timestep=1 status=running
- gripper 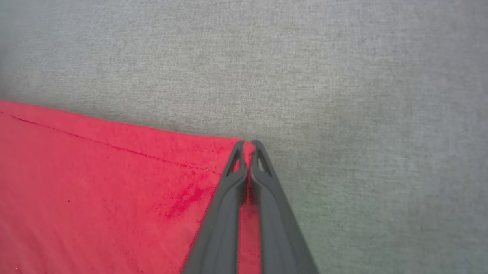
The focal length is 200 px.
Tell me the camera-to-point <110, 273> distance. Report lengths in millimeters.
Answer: 135 mm
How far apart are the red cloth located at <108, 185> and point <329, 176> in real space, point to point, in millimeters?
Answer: 157 mm
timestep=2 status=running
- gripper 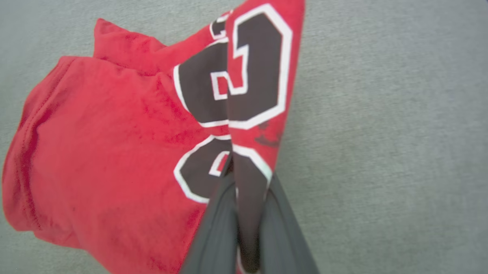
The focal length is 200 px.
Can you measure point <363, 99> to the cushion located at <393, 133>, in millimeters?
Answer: 34 mm
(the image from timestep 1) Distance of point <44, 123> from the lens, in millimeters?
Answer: 171 mm
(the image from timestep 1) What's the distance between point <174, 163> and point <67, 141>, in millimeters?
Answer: 104 mm
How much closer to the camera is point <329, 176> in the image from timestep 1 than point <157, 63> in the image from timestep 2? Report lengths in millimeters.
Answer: 25 mm
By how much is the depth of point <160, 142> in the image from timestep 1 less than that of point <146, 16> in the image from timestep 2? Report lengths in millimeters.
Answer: 63 mm
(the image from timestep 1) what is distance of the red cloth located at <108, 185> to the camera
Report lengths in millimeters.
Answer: 148 mm
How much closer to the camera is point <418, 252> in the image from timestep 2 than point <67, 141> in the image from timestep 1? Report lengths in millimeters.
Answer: 32 mm
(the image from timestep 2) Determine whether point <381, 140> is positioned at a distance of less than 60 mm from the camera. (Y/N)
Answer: N
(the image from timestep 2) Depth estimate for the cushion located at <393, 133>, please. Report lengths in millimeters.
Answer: 147 mm
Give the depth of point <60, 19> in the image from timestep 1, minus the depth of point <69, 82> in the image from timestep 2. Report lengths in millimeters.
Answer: 51 mm
